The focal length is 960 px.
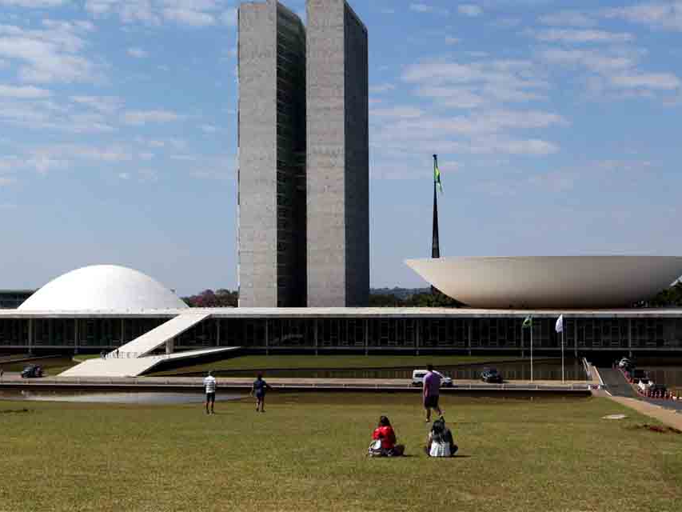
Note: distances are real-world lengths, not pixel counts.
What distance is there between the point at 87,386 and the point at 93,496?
40.9 metres

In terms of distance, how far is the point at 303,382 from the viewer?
168 feet

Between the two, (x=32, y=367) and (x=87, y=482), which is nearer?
(x=87, y=482)

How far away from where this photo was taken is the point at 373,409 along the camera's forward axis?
119 ft

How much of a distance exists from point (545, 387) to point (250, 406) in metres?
17.6

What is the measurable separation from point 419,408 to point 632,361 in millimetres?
33641

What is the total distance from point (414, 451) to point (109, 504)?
25.5 ft

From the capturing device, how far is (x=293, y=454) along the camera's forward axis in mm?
19037

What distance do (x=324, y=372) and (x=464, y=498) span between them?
49224mm

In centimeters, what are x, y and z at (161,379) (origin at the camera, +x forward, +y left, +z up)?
(5523, 1033, -710)

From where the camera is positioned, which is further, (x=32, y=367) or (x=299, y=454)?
(x=32, y=367)

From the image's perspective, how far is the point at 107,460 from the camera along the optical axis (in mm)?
17952

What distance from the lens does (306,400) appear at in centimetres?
4398

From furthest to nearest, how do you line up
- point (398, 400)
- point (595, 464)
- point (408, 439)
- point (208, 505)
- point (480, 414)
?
point (398, 400)
point (480, 414)
point (408, 439)
point (595, 464)
point (208, 505)

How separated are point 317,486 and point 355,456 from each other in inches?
141

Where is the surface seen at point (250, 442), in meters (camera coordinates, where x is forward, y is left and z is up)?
(21.29, 2.00, -4.13)

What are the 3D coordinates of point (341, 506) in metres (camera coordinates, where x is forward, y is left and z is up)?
(13.85, 0.00, -3.60)

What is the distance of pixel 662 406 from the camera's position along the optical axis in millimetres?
36639

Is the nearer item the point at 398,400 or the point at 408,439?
the point at 408,439

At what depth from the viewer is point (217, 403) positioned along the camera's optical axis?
1606 inches

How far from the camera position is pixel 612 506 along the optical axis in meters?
13.9

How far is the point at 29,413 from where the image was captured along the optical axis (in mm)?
33069

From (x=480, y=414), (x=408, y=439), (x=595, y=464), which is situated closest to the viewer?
(x=595, y=464)
